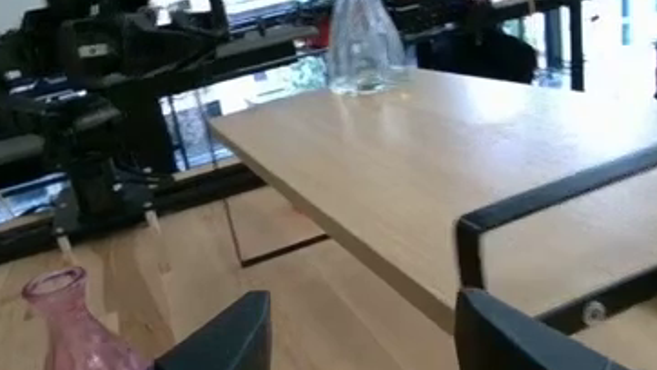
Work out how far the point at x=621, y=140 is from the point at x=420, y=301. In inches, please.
Around 6.0 inches
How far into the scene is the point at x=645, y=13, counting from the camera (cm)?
Around 371.4 centimetres
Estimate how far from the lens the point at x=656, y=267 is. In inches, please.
Around 7.0 inches
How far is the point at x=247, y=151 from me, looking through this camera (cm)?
Around 38.9 centimetres
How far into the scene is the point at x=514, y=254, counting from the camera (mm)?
Around 197 millimetres
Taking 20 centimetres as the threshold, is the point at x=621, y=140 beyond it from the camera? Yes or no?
Yes
